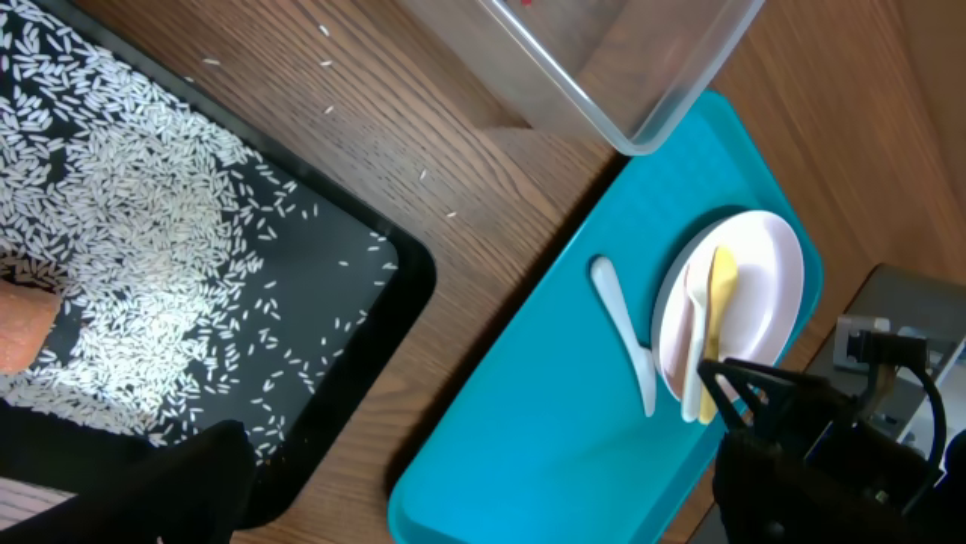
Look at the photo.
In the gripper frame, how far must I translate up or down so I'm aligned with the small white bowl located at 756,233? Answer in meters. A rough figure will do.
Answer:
Down by 0.09 meters
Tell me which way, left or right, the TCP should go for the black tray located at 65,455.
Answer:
Left
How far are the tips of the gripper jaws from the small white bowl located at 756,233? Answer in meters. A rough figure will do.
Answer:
0.42 meters
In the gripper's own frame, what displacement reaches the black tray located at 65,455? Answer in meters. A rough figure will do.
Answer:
Left by 0.20 meters, then down by 0.11 meters, then forward by 0.10 meters
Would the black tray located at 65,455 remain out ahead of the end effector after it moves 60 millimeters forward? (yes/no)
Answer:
Yes
